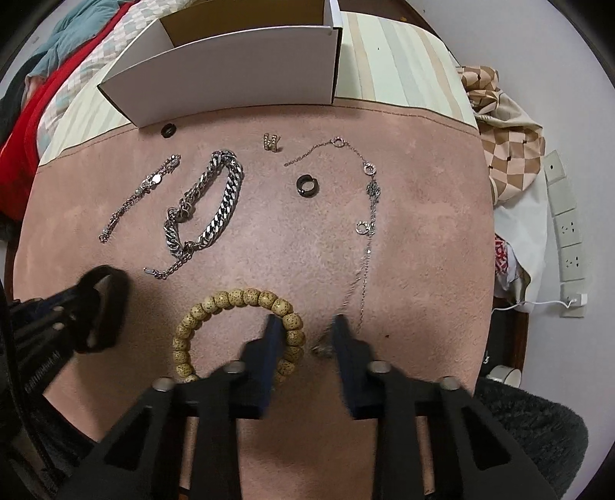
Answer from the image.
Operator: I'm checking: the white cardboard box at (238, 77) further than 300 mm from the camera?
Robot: No
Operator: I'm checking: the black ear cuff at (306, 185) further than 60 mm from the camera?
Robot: Yes
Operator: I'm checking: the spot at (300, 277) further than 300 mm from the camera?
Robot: No
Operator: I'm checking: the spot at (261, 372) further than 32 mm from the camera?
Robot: Yes
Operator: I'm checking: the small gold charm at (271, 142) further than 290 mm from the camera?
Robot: No
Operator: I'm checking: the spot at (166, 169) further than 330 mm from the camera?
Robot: No
